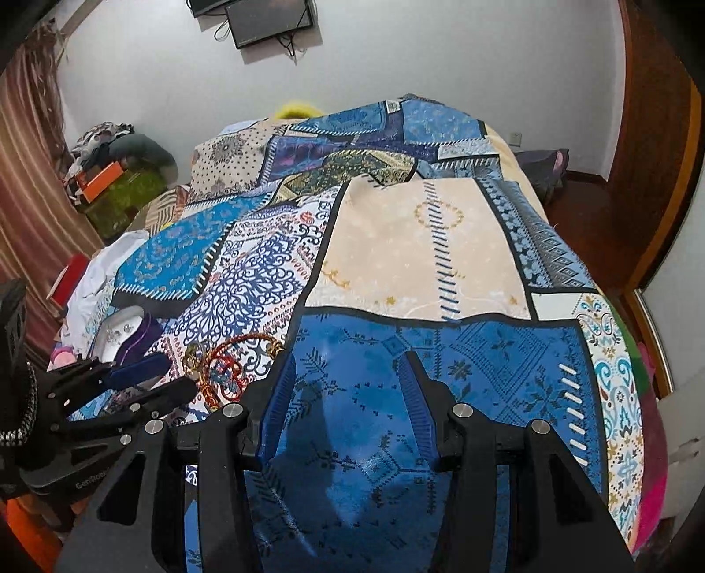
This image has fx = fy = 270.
Question: For my depth test, please say which of the spot at pixel (217, 198) and the spot at pixel (374, 307) is the farther object.
Answer: The spot at pixel (217, 198), it's more distant.

Question: how far away is the spot at pixel (442, 498) from the spot at pixel (477, 108)
Answer in meters.
Answer: About 1.627 meters, straight-line.

Question: Between the spot at pixel (477, 108) and the spot at pixel (527, 336), which is nearer the lens?
Answer: Should be the spot at pixel (527, 336).

Question: Identify the one closer to the camera: the spot at pixel (372, 367) or the spot at pixel (442, 498).
Answer: The spot at pixel (442, 498) is closer to the camera.

